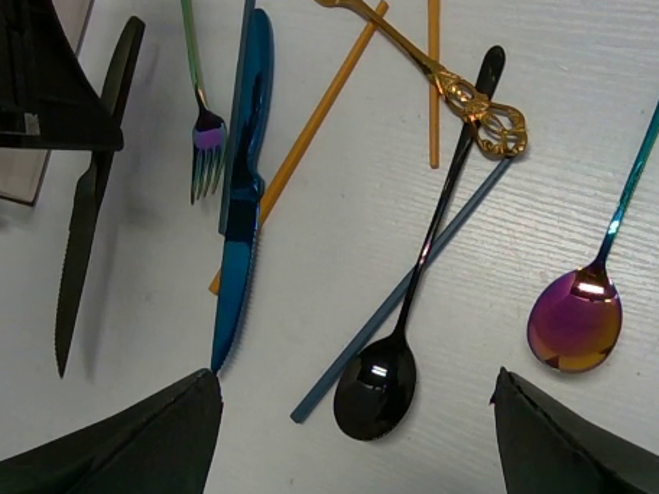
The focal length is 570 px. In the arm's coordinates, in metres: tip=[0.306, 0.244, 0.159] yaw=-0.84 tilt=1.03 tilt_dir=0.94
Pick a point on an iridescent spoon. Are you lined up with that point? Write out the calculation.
Iridescent spoon: pixel (574, 324)
Spot straight below the gripper: (461, 384)
Gap right in the picture ~ 0.054 m
Gap up in the picture ~ 0.027 m
Picture right, in the arm's axes = (cos(yaw), sin(yaw)) = (cos(-0.84), sin(-0.84)) = (0.667, -0.745)
Picture up, in the arm's axes = (-sin(yaw), cos(yaw)) = (0.745, 0.667)
Move = gap right * picture right + gap up * picture up = 0.054 * (0.667, -0.745) + 0.027 * (0.745, 0.667) = (0.056, -0.022) m
Target = tip + move = (0.306, 0.244) + (0.056, -0.022) = (0.362, 0.222) m
Distance to move = sqrt(0.056**2 + (-0.022)**2) = 0.060 m
Lined up (within 0.02 m)? 0.060 >= 0.02, so no
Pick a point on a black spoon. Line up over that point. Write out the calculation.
Black spoon: pixel (375, 389)
Spot straight below the gripper: (461, 384)
Gap right in the picture ~ -0.039 m
Gap up in the picture ~ -0.003 m
Picture right, in the arm's axes = (cos(yaw), sin(yaw)) = (cos(-0.84), sin(-0.84)) = (0.667, -0.745)
Picture up, in the arm's axes = (-sin(yaw), cos(yaw)) = (0.745, 0.667)
Move = gap right * picture right + gap up * picture up = -0.039 * (0.667, -0.745) + (-0.003) * (0.745, 0.667) = (-0.028, 0.027) m
Target = tip + move = (0.306, 0.244) + (-0.028, 0.027) = (0.278, 0.271) m
Distance to move = sqrt((-0.028)**2 + 0.027**2) = 0.039 m
Lined up to begin with (within 0.02 m)? 0.039 >= 0.02, so no
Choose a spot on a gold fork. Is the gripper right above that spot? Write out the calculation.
Gold fork: pixel (500, 133)
Spot straight below the gripper: (461, 384)
Gap right in the picture ~ 0.022 m
Gap up in the picture ~ 0.123 m
Picture right, in the arm's axes = (cos(yaw), sin(yaw)) = (cos(-0.84), sin(-0.84)) = (0.667, -0.745)
Picture up, in the arm's axes = (-sin(yaw), cos(yaw)) = (0.745, 0.667)
Move = gap right * picture right + gap up * picture up = 0.022 * (0.667, -0.745) + 0.123 * (0.745, 0.667) = (0.106, 0.066) m
Target = tip + move = (0.306, 0.244) + (0.106, 0.066) = (0.412, 0.310) m
Distance to move = sqrt(0.106**2 + 0.066**2) = 0.125 m
Lined up (within 0.02 m)? 0.125 >= 0.02, so no
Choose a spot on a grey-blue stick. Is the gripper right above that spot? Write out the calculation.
Grey-blue stick: pixel (390, 302)
Spot straight below the gripper: (461, 384)
Gap right in the picture ~ -0.036 m
Gap up in the picture ~ 0.042 m
Picture right, in the arm's axes = (cos(yaw), sin(yaw)) = (cos(-0.84), sin(-0.84)) = (0.667, -0.745)
Picture up, in the arm's axes = (-sin(yaw), cos(yaw)) = (0.745, 0.667)
Move = gap right * picture right + gap up * picture up = -0.036 * (0.667, -0.745) + 0.042 * (0.745, 0.667) = (0.007, 0.055) m
Target = tip + move = (0.306, 0.244) + (0.007, 0.055) = (0.313, 0.299) m
Distance to move = sqrt(0.007**2 + 0.055**2) = 0.055 m
Lined up (within 0.02 m)? 0.055 >= 0.02, so no
